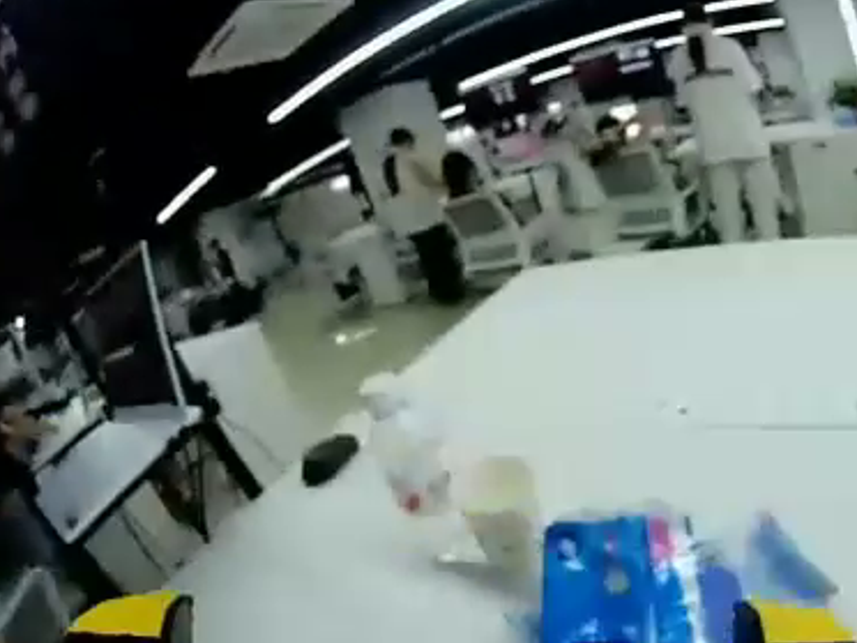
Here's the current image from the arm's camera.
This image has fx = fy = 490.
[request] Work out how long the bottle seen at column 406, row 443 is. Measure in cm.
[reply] 11.9 centimetres
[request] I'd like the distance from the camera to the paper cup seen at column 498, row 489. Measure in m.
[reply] 0.366 metres
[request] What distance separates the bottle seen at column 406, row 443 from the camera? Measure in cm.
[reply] 37.0 centimetres
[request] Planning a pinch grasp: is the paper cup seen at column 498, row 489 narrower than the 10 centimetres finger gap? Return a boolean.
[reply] true
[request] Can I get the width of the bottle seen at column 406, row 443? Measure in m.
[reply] 0.052 metres
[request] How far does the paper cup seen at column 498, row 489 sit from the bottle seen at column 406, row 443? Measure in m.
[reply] 0.079 metres
